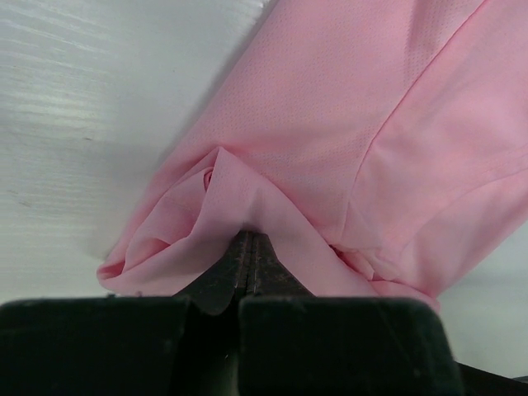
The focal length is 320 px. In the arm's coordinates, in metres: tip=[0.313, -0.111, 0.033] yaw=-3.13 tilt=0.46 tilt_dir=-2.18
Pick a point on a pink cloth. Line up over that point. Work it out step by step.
Pink cloth: at (361, 136)
Going straight down, the gripper lands at: (245, 219)
Error right in the image ≈ 0.056 m
Error up in the image ≈ 0.039 m
Image right, in the arm's axes = (cos(yaw), sin(yaw)) = (cos(-3.13), sin(-3.13)) = (-1.000, -0.012)
Image up, in the arm's axes = (-sin(yaw), cos(yaw)) = (0.012, -1.000)
Move = error right × image right + error up × image up = 0.056 × (-1.000, -0.012) + 0.039 × (0.012, -1.000) = (-0.056, -0.040) m
Goal = tip + move = (0.313, -0.111) + (-0.056, -0.040) = (0.257, -0.151) m
Distance to move = √((-0.056)² + (-0.040)²) = 0.069 m
Lined up to begin with (within 0.02 m)? 0.069 ≥ 0.02, so no
